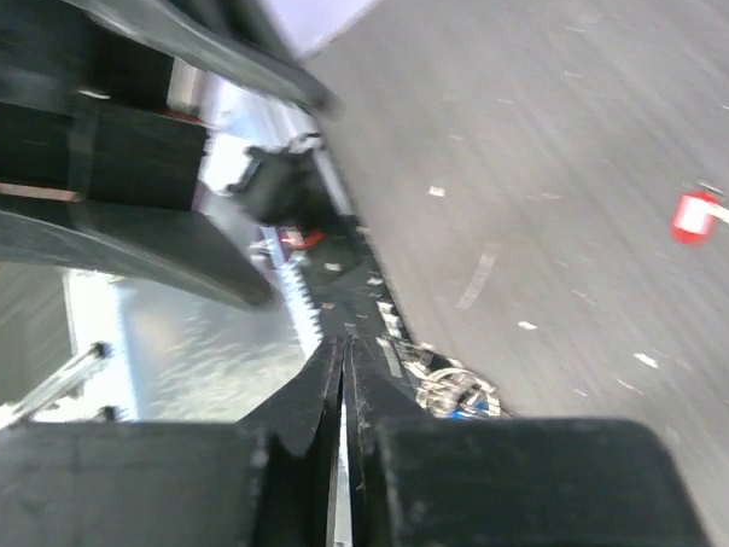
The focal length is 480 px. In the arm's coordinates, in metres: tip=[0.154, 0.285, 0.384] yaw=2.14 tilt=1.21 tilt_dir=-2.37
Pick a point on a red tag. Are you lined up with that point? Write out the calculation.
Red tag: at (692, 221)
Where the gripper would land if it went straight down: (529, 400)
Gap right in the image ~ 0.158 m
Gap up in the image ~ 0.153 m
Image right, in the arm's axes = (cos(yaw), sin(yaw)) = (cos(2.14), sin(2.14)) = (-0.539, 0.842)
Image up, in the arm's axes = (-sin(yaw), cos(yaw)) = (-0.842, -0.539)
Move = gap right * image right + gap up * image up = 0.158 * (-0.539, 0.842) + 0.153 * (-0.842, -0.539) = (-0.214, 0.051) m
Target = tip + move = (0.154, 0.285) + (-0.214, 0.051) = (-0.060, 0.336) m
Distance to move = sqrt((-0.214)**2 + 0.051**2) = 0.220 m
Lined up (within 0.02 m)? 0.220 >= 0.02, so no
